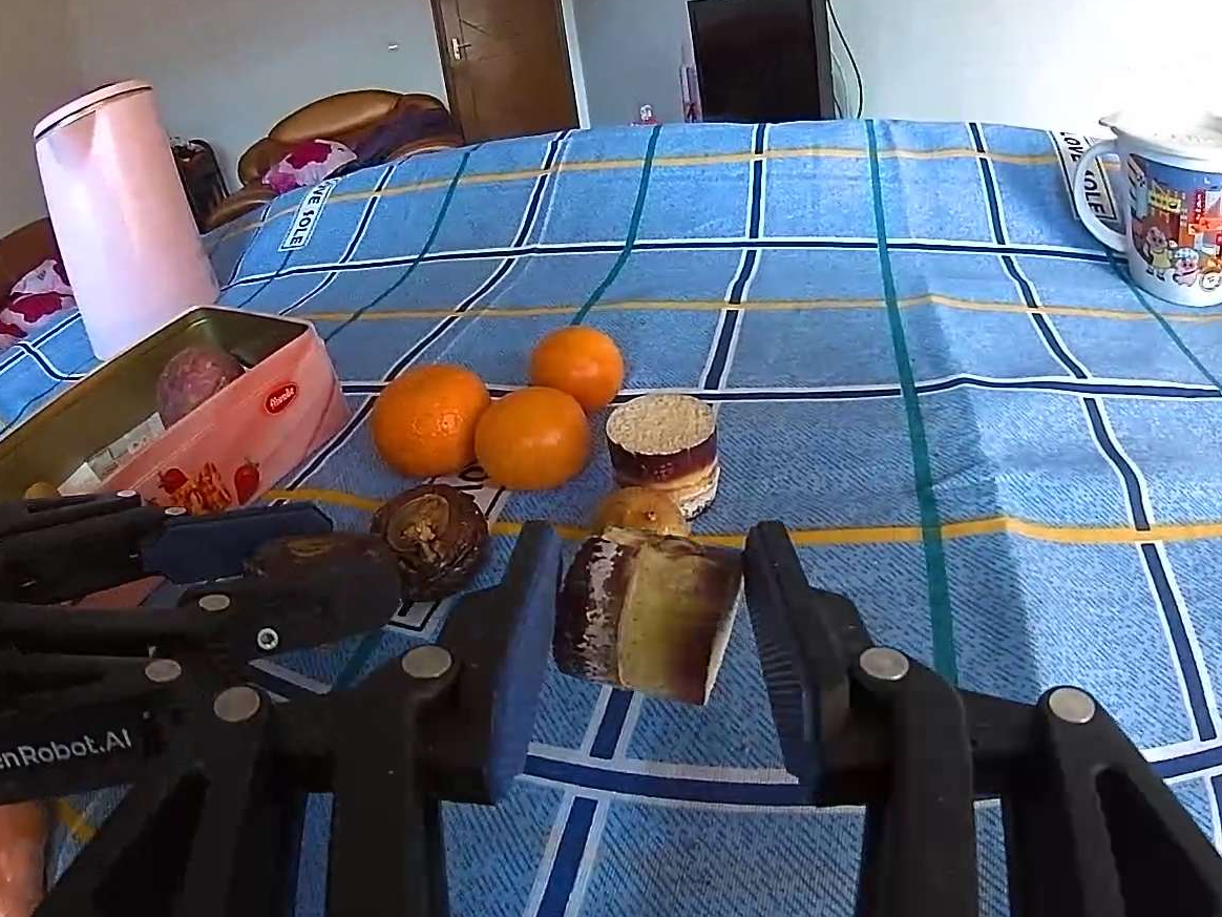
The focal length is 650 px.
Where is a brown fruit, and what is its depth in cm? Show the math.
Position in the image: (643, 509)
Opposite edges: (596, 508), (681, 513)
Size in pixels = √((681 − 596)² + (513 − 508)²) = 85 px
True size ≈ 2.4 cm
Depth = focal length × true size / size in pixels = 650 × 2.4 / 85 = 18.4 cm
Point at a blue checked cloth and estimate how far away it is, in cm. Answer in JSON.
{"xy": [1098, 514], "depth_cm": 16.4}
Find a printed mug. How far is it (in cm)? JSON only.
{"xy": [1185, 182], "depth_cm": 23.3}
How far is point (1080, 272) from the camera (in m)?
0.313
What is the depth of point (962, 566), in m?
0.157
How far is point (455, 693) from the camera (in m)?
0.074
